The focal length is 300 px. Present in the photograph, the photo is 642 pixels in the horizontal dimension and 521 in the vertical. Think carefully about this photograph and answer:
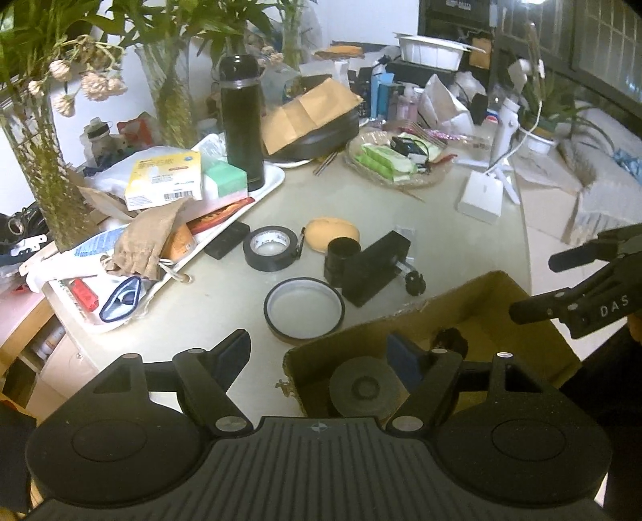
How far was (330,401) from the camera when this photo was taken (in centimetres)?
21.7

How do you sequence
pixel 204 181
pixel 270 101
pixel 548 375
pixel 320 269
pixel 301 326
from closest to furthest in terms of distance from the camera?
pixel 548 375, pixel 301 326, pixel 320 269, pixel 204 181, pixel 270 101

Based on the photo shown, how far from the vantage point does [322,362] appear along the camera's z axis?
237 mm

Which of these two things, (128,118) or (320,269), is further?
(128,118)

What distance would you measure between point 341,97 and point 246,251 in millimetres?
366

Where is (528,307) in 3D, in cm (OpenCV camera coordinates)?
(15.3, 2.9, 17.7)

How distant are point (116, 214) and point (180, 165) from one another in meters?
0.12

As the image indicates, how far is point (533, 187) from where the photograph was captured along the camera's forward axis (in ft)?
3.46

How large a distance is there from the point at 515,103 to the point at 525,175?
2.403 feet

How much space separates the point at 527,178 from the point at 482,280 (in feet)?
3.74

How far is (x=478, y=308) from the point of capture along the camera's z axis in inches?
11.88

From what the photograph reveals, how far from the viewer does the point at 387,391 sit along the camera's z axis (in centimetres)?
21.8

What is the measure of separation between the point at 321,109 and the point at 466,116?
0.41 m

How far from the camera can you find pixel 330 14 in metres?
1.13

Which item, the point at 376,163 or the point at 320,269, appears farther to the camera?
the point at 376,163

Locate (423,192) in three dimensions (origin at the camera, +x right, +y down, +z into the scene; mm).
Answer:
(198, -142, 527)

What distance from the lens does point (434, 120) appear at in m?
0.70

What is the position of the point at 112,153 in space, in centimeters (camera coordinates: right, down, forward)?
(-54.8, -30.3, 61.2)

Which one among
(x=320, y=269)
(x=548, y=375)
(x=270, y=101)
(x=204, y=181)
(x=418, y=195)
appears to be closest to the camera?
(x=548, y=375)

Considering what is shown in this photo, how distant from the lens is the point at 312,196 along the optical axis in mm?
511

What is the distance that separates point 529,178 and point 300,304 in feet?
4.10

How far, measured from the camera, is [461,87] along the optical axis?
0.93 metres

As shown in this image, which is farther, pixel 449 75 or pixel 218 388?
pixel 449 75
